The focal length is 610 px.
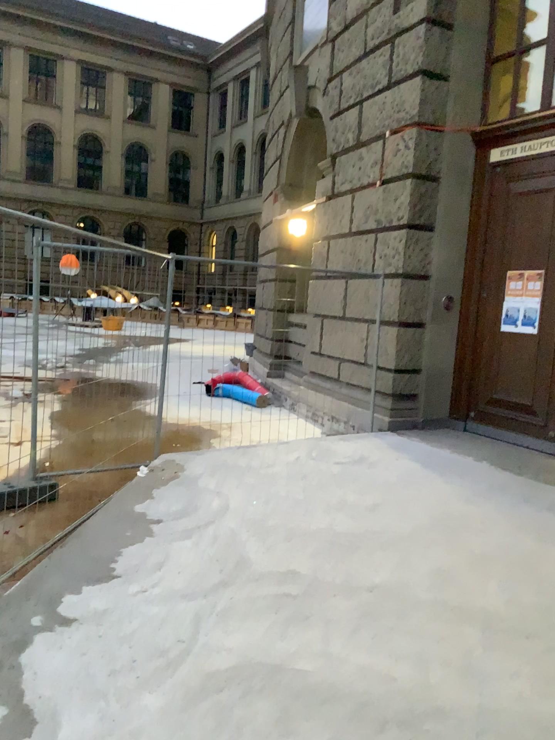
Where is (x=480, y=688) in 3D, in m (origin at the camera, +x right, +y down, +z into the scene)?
(0.78, 1.25, 2.36)

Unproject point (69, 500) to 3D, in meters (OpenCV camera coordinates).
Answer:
(-1.33, 0.89, 3.95)

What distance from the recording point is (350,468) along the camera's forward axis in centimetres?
498

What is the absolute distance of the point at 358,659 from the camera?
2.48m

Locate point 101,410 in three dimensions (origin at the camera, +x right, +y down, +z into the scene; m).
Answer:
(-1.17, 0.33, 4.11)

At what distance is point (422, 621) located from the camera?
2789 mm

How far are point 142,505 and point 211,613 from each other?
1365 millimetres

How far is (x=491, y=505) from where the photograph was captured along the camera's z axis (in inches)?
168

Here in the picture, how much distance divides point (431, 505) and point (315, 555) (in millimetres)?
1170

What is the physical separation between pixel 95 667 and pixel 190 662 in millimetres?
361

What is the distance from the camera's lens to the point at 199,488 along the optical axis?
4.37 meters

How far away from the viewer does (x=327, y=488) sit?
449cm

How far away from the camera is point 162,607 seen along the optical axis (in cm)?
280

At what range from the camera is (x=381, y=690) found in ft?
7.57

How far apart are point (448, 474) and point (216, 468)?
1.84m

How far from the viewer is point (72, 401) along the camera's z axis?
376 cm

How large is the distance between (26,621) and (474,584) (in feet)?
7.09
